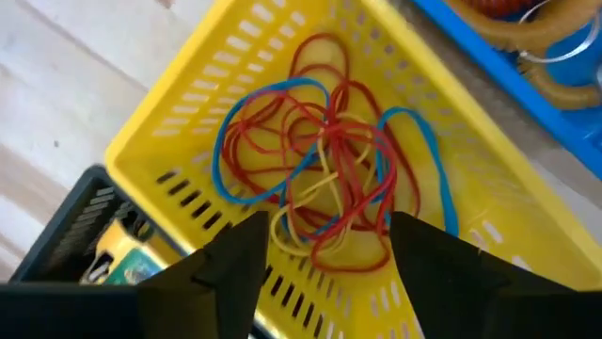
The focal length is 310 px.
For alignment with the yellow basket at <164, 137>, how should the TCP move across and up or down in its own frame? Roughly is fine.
3 inches to the left / 1 inch up

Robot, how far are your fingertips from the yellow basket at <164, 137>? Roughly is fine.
3 inches

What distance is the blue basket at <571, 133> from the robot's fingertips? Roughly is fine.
3 inches

